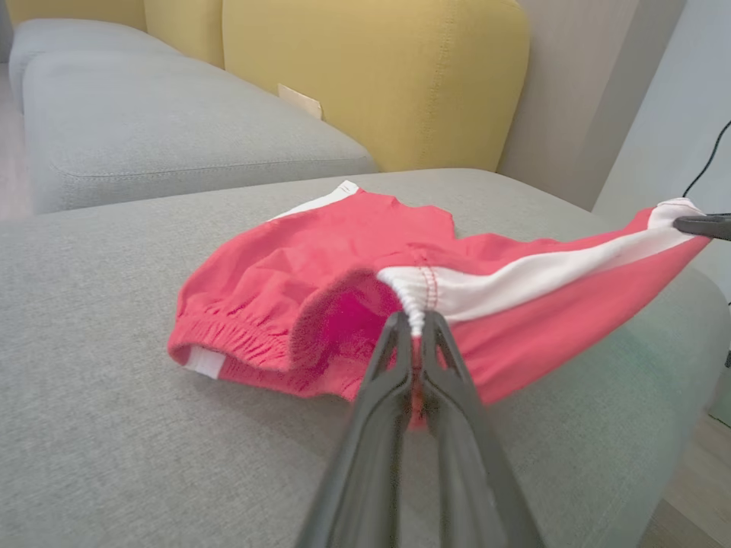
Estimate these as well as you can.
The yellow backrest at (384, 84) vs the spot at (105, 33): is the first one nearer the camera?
Yes
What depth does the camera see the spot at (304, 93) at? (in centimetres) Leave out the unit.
107.2
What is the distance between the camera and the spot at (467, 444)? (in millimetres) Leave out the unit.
62
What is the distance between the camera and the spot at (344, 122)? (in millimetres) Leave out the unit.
947
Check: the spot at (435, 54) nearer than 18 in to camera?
No
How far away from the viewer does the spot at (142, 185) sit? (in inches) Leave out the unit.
22.6
